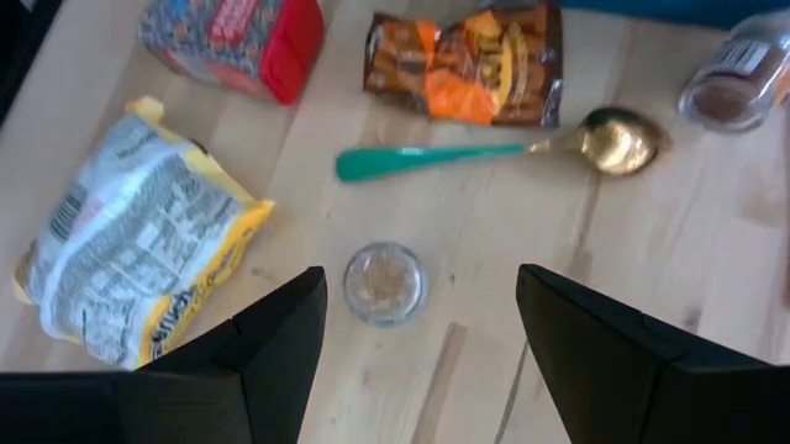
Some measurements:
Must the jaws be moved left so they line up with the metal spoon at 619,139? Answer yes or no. no
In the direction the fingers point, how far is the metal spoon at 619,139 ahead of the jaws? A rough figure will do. Moving straight along its axis, the tool tip reaches the level of the metal spoon at 619,139 after 5 inches.
